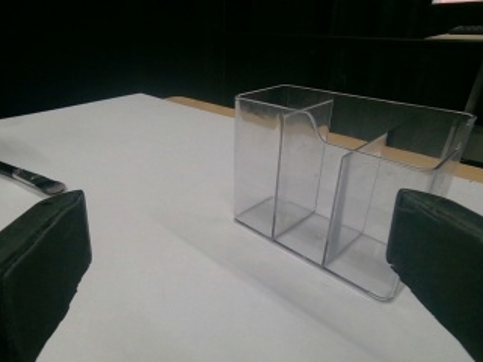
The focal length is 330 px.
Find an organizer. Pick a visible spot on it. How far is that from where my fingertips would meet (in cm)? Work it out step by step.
Where the fingertips would meet: at (233, 199), depth ≈ 11.2 cm
Organizer: at (334, 148), depth ≈ 18.3 cm
Forward = object depth - fingertip depth = 18.3 - 11.2 = 7.1 cm
Right of the fingertips ≈ 6.2 cm
Down from the fingertips ≈ -2.4 cm
Total distance = sqrt(forward^2 + right^2 + down^2) = sqrt(7.1^2 + 6.2^2 + (-2.4)^2) = 9.7 cm
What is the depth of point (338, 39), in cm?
109.7
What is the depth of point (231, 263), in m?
0.227
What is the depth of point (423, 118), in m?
0.194
